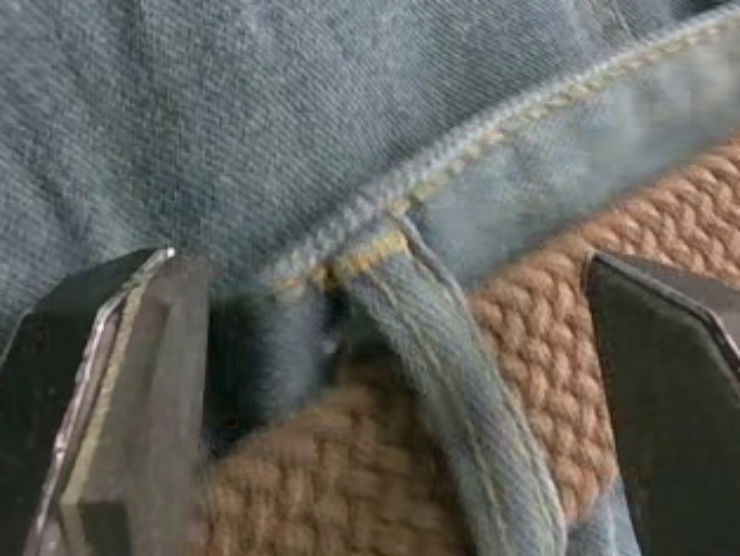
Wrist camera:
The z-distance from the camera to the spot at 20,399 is 0.065 m.
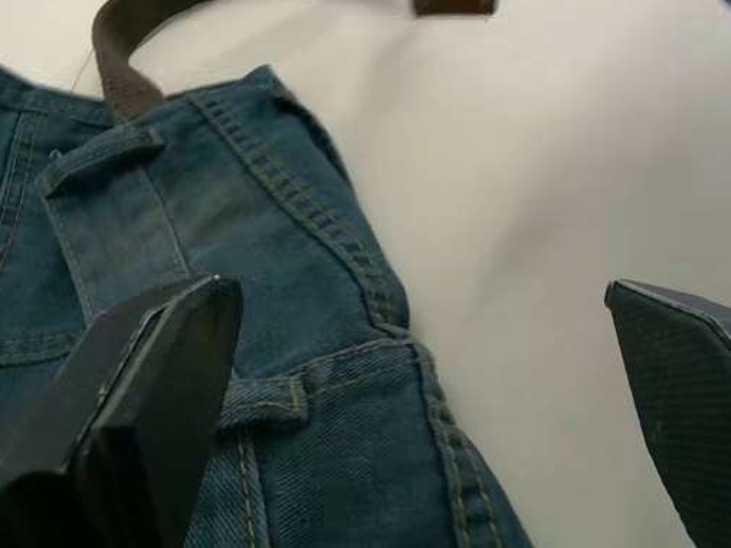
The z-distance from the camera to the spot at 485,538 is 0.126 m.
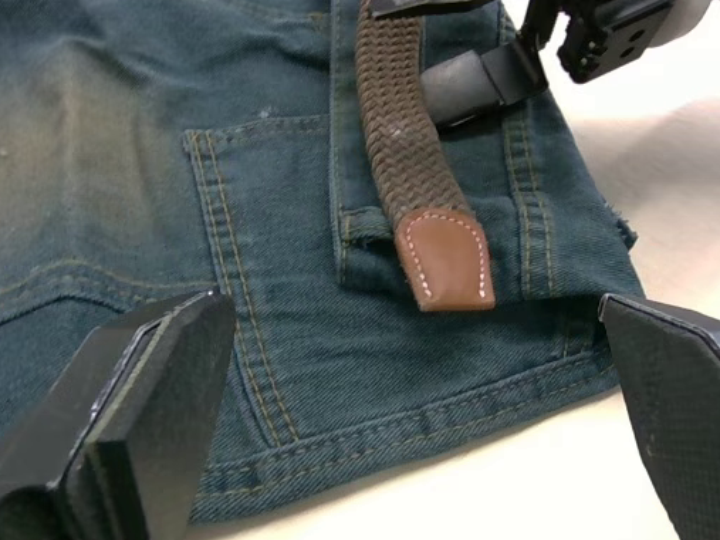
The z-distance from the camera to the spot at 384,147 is 0.208 m.
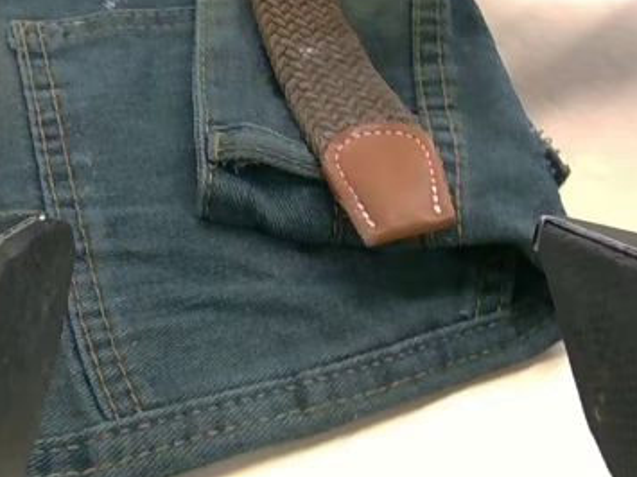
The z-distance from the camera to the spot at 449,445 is 0.195 m.
